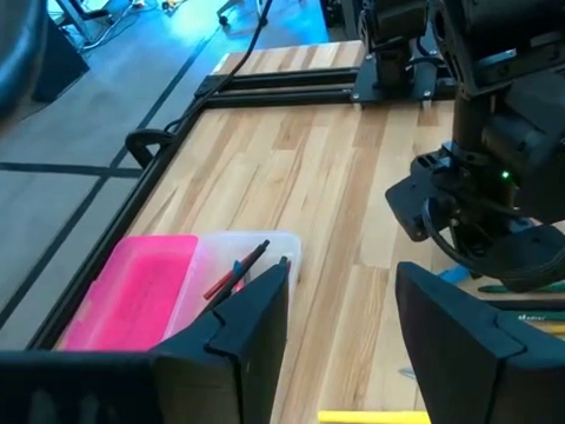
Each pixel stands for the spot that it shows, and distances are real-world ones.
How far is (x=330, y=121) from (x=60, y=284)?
175.4 centimetres

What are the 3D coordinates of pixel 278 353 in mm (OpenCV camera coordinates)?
(-1, 33, 88)

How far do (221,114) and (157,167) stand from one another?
0.513 feet

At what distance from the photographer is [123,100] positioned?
2854 millimetres

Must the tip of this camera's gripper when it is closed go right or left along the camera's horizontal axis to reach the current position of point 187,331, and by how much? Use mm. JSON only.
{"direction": "left", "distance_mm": 35}

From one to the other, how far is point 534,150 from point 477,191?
9.8cm

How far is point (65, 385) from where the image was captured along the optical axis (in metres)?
0.036

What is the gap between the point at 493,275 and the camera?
0.888 feet

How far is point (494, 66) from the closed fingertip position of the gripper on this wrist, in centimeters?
19.9

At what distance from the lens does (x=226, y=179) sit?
0.604 m

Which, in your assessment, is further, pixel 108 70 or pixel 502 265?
pixel 108 70

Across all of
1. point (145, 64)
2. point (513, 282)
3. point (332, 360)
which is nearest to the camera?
point (513, 282)

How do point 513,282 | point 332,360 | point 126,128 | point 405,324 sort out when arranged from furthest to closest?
point 126,128 → point 332,360 → point 513,282 → point 405,324

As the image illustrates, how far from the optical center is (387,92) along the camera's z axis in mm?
577

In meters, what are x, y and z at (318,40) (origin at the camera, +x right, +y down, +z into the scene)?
(0.235, -1.100, 2.441)

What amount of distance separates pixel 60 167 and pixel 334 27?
1993 millimetres

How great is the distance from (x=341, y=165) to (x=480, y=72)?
0.317 m

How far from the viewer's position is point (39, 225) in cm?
223.7

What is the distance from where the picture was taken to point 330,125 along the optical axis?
607 millimetres

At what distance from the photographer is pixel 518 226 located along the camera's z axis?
0.292 metres

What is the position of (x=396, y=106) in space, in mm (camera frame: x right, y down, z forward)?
(178, -165, 586)

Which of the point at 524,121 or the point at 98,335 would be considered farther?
the point at 98,335

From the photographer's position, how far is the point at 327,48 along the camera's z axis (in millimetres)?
742

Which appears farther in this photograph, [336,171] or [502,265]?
[336,171]

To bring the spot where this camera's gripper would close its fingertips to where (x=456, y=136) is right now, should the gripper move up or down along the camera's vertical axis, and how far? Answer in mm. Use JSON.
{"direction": "up", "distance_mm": 81}

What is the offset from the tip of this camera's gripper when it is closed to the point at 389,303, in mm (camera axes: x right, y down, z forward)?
(96, 77, 291)

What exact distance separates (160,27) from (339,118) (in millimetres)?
3500
